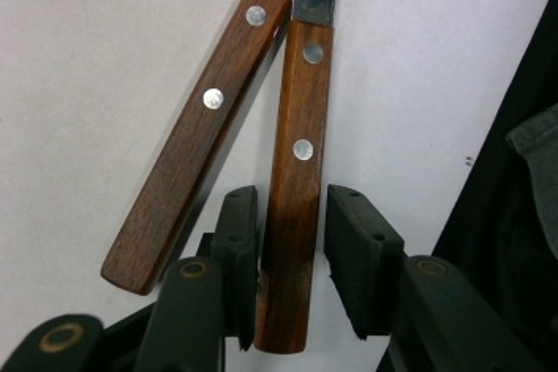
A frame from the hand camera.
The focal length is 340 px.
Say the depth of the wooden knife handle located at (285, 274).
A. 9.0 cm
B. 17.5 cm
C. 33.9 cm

A.

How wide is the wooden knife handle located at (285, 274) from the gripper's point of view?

1.3 cm

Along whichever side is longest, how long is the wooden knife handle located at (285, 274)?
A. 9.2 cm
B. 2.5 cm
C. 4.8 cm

A.

